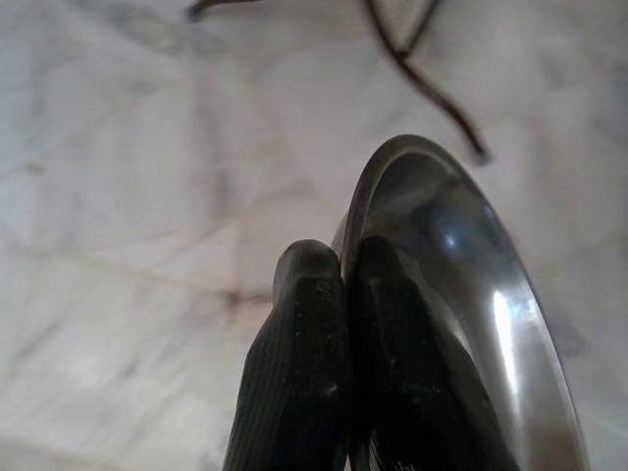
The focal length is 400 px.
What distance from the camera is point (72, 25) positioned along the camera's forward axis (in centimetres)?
82.8

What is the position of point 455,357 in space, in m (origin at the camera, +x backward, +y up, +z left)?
(-0.062, -0.019, -0.022)

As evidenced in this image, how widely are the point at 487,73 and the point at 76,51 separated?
33.36 inches

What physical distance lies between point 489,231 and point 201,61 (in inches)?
30.24

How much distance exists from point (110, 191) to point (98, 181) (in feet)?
0.11

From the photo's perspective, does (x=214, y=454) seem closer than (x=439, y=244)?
No

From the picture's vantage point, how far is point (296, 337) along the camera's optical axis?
0.06 metres

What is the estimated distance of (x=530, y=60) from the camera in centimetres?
80.1

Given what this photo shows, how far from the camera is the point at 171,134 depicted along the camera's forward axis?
0.78 metres

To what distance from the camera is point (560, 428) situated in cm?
18.9

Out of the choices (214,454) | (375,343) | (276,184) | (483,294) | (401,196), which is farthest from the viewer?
(276,184)

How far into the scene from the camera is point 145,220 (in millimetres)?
764

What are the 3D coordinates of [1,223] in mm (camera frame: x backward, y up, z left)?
(-771, 23, 614)

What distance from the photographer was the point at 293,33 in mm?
811

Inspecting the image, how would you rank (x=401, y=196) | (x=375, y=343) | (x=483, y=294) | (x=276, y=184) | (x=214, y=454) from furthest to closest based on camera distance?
(x=276, y=184)
(x=214, y=454)
(x=483, y=294)
(x=401, y=196)
(x=375, y=343)

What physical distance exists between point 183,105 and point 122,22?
237mm

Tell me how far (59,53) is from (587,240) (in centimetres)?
114.0

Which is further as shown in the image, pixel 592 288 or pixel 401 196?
pixel 592 288

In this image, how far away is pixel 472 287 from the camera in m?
0.20

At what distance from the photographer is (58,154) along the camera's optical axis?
78.1cm

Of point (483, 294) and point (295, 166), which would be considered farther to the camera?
point (295, 166)

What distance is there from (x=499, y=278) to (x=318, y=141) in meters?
0.61

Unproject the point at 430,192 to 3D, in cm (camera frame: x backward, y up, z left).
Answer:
(-17.7, 1.9, -5.1)
